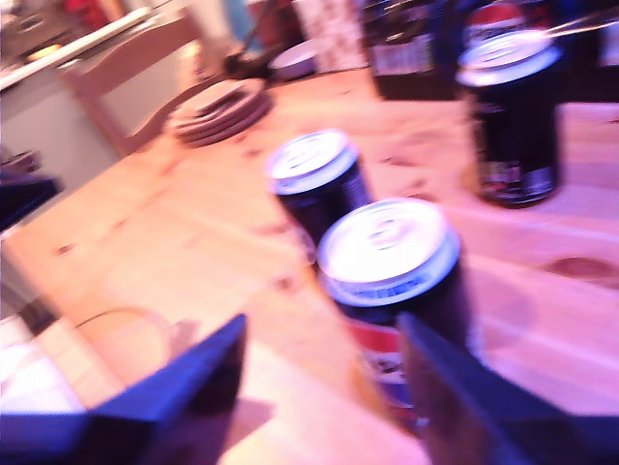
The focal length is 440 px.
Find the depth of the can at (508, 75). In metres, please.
Around 0.282 metres.
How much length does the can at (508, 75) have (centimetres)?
It measures roughly 12.3 centimetres.
